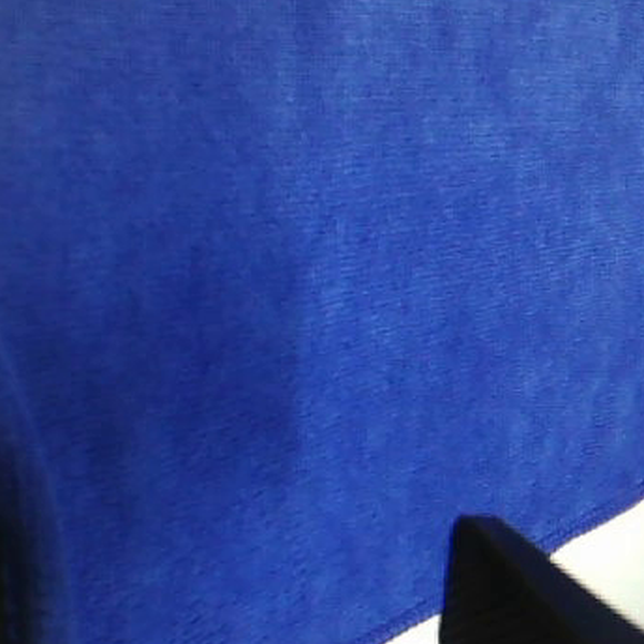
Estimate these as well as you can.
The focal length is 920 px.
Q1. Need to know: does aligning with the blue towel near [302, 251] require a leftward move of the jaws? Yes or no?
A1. No

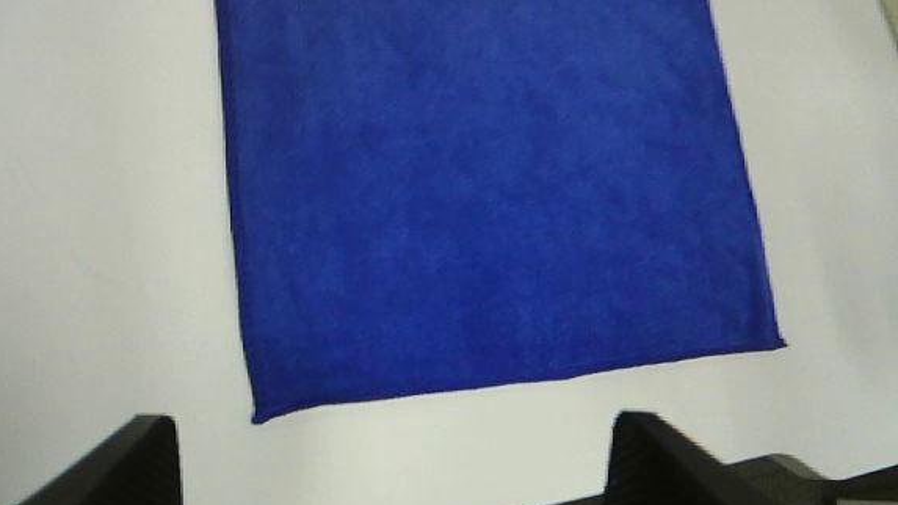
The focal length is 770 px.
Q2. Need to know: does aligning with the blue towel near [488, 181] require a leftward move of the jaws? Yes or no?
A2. No

